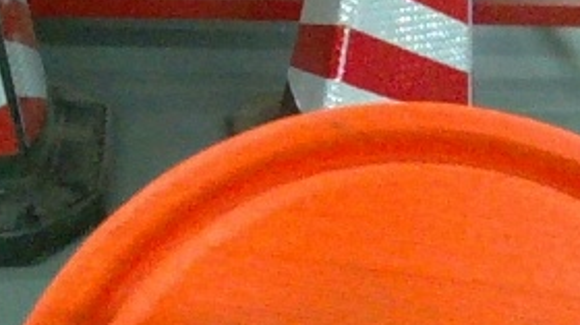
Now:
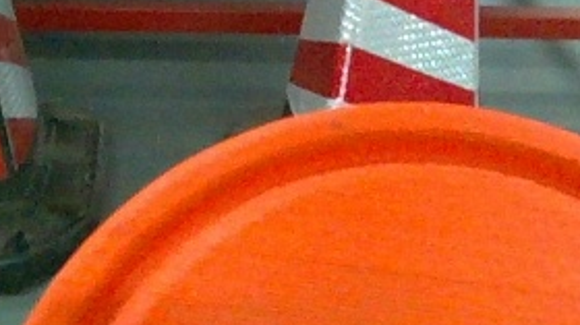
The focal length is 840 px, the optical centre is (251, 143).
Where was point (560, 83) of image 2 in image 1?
[553, 70]
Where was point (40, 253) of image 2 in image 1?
[50, 226]
